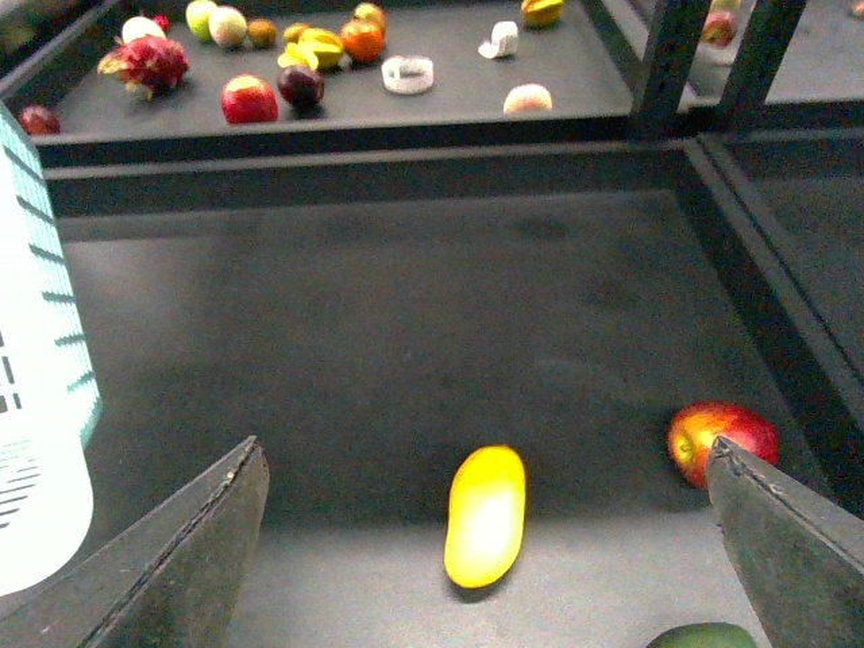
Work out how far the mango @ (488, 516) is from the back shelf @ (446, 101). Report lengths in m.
0.769
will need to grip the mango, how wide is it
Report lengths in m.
0.061
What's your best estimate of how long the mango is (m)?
0.114
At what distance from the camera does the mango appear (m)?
0.426
